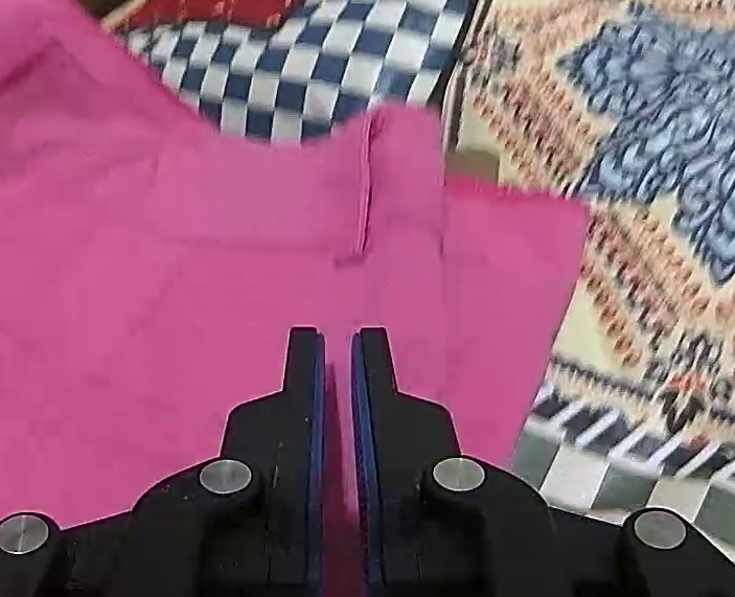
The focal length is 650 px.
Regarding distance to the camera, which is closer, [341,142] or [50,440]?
[50,440]

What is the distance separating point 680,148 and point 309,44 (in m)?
0.157

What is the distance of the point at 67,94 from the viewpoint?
0.625 ft

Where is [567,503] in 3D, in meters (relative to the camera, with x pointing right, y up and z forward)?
(0.052, -0.055, 0.158)

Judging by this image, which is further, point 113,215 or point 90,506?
point 113,215

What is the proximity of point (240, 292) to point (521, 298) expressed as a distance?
0.226 feet

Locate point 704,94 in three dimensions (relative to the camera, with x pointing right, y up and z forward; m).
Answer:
(0.114, 0.064, 0.188)

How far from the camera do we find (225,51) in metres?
0.276

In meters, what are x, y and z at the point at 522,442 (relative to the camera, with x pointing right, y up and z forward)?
(0.041, -0.039, 0.166)

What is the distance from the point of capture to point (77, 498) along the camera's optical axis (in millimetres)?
137

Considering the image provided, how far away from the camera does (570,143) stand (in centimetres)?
20.5

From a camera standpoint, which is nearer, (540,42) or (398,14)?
(540,42)

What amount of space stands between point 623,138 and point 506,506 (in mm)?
156

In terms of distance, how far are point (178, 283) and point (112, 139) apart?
0.062 m

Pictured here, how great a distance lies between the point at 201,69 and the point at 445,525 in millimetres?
257

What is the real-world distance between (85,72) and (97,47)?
0.036 feet

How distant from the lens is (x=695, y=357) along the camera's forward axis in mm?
161

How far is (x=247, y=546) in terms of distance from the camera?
0.073 meters

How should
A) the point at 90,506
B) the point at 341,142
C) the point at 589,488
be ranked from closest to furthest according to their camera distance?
1. the point at 90,506
2. the point at 589,488
3. the point at 341,142

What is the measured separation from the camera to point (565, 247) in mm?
170

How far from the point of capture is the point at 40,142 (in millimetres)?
187

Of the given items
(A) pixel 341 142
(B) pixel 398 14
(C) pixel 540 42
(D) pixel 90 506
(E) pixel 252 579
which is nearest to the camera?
(E) pixel 252 579

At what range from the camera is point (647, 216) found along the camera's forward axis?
0.595 ft
